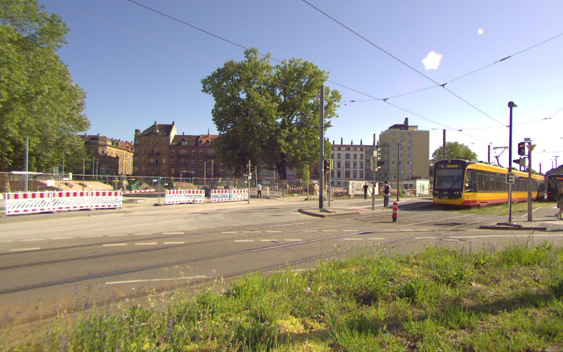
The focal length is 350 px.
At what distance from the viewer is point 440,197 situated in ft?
79.8

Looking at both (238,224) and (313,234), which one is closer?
(313,234)

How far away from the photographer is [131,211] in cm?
1871

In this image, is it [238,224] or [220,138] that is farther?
[220,138]

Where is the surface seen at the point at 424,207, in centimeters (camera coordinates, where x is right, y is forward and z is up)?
(918, 2256, -193)

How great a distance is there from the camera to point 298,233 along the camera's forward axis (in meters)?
10.2

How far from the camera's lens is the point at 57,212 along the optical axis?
55.1 feet

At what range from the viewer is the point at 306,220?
13850 mm

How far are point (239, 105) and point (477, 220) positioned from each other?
38.1 metres

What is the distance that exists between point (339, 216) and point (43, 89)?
23.7 m

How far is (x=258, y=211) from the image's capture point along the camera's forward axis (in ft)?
58.3

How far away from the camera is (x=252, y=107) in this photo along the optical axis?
2174 inches

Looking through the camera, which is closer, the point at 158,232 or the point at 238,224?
the point at 158,232

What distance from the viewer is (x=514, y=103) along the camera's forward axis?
1398 cm

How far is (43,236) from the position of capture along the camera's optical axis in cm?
918

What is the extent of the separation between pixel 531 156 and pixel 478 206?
8838mm

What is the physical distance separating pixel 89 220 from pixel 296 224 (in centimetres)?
771

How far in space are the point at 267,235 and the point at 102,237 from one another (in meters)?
4.26

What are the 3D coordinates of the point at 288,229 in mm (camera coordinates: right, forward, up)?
(228, 11081, -1629)

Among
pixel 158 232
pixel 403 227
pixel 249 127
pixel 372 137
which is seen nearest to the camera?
pixel 158 232

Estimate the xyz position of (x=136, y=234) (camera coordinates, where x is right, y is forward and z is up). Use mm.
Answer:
(-3976, 9506, -1523)

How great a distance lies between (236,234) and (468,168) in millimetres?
20472

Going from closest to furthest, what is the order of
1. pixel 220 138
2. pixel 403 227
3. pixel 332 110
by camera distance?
pixel 403 227
pixel 220 138
pixel 332 110
